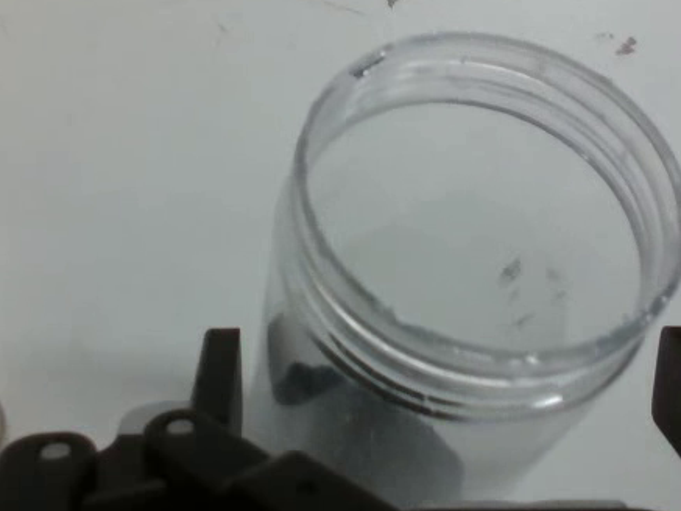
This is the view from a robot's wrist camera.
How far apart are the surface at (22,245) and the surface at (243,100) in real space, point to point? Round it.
approximately 4 in
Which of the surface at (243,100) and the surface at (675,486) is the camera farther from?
the surface at (243,100)
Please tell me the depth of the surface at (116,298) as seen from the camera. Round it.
approximately 13 in
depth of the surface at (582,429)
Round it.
approximately 13 in
